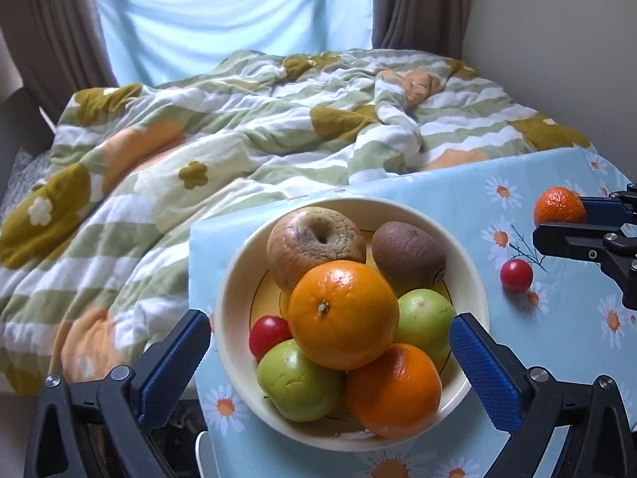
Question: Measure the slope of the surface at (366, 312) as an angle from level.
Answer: 30°

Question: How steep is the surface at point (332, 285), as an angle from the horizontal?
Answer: 14°

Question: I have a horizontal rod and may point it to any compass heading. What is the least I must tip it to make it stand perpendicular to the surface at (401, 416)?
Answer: 56°

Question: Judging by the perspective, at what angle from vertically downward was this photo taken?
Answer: 35°

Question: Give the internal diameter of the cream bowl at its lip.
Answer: 18.9cm

